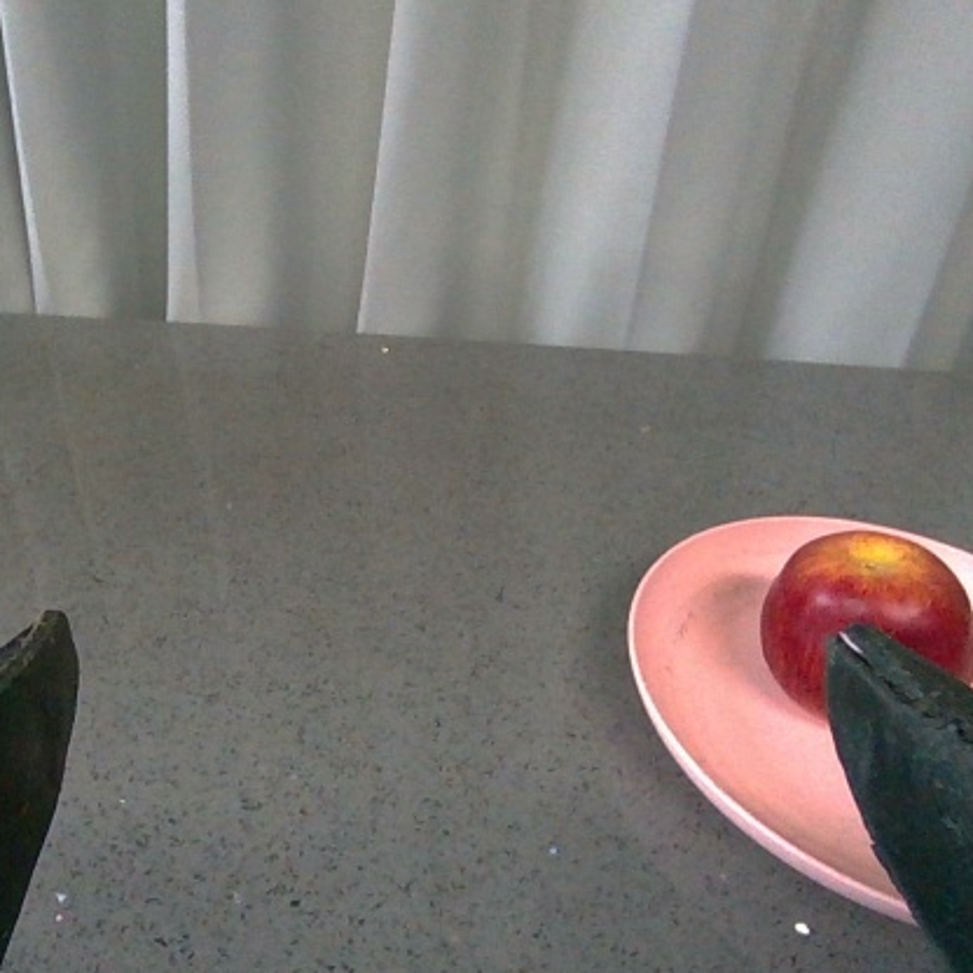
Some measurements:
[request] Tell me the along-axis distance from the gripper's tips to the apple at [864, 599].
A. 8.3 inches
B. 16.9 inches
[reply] A
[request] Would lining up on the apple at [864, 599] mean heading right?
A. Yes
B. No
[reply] A
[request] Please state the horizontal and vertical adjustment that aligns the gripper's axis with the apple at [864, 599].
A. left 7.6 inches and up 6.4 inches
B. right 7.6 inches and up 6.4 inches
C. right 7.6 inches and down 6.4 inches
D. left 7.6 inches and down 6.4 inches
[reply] C
